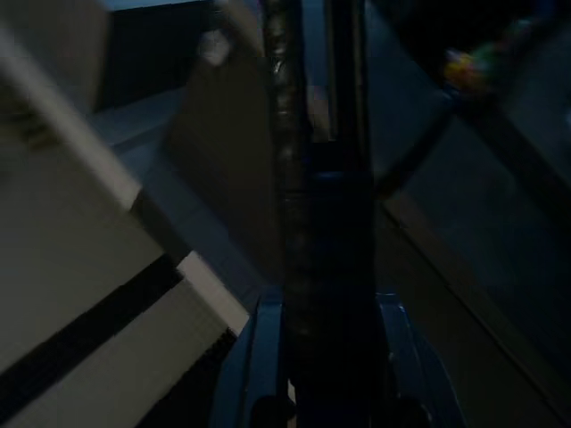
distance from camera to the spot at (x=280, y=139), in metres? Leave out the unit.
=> 0.07
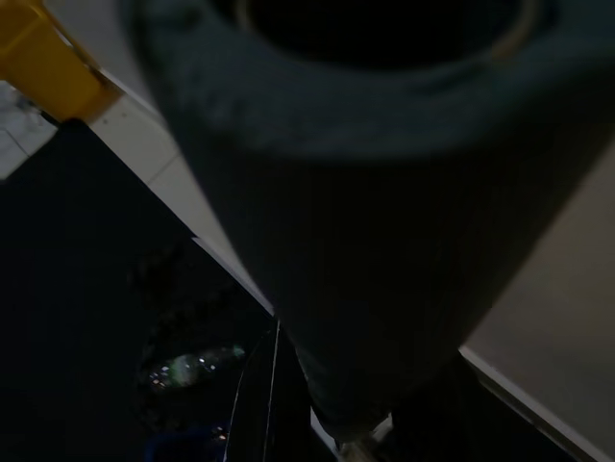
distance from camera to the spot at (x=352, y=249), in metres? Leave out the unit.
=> 0.05
